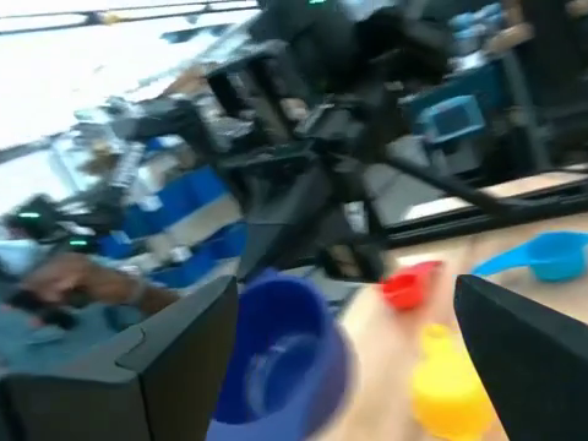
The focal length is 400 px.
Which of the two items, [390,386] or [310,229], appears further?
[390,386]

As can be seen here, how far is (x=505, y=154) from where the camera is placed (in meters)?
2.692

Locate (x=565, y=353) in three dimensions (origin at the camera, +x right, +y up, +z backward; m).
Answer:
(0.046, -0.022, -0.065)

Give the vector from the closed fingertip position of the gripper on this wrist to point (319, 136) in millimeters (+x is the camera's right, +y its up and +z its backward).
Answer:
(1, 69, -126)

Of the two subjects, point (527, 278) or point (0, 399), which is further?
point (527, 278)

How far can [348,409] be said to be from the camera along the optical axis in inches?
16.06

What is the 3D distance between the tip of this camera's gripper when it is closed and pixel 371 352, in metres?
0.402

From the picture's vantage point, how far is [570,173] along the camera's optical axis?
0.603 m

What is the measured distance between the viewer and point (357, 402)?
16.20 inches

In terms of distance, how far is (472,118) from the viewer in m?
2.669

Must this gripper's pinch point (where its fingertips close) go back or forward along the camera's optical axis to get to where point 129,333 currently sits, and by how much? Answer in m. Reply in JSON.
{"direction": "back", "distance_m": 0.037}

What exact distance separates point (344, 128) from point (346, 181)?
1.36 inches

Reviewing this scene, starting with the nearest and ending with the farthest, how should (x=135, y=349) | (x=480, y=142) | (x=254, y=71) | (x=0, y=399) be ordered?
(x=0, y=399) → (x=135, y=349) → (x=254, y=71) → (x=480, y=142)

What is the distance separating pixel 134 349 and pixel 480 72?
295.8cm

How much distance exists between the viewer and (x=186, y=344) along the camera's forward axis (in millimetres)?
72

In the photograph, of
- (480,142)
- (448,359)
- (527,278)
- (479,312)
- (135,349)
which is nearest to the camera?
(135,349)

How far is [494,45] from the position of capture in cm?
250.3

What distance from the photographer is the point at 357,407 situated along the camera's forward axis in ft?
1.326

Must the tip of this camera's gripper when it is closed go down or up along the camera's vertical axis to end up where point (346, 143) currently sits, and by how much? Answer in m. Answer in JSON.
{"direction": "up", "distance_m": 0.067}

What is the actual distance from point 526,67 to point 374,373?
2.687 meters

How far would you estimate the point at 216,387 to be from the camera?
8.8cm

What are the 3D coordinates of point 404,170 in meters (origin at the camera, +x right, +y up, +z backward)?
(0.175, 0.078, -0.619)

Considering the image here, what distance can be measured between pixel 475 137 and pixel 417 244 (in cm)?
238.6

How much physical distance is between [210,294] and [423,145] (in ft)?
9.893

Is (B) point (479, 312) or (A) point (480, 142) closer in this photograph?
(B) point (479, 312)

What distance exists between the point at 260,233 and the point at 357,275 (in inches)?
4.02

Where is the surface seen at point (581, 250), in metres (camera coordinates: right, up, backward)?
(0.302, -0.032, -0.403)
